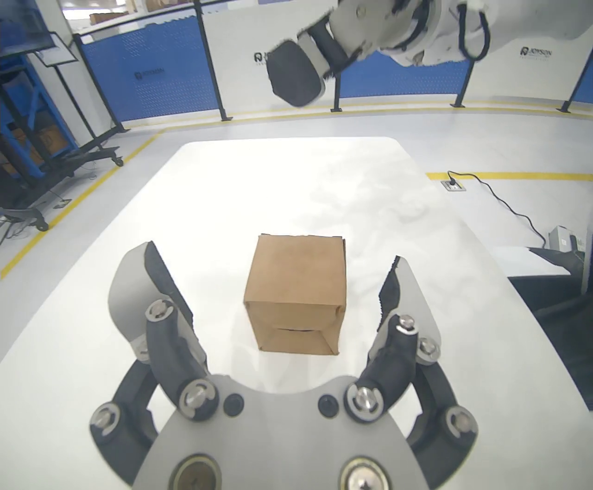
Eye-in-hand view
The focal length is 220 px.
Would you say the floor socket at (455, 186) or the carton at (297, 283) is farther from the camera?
The floor socket
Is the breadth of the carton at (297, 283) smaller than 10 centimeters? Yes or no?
Yes
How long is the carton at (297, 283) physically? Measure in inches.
4.4 inches
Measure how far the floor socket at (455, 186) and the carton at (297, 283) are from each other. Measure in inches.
69.6 inches
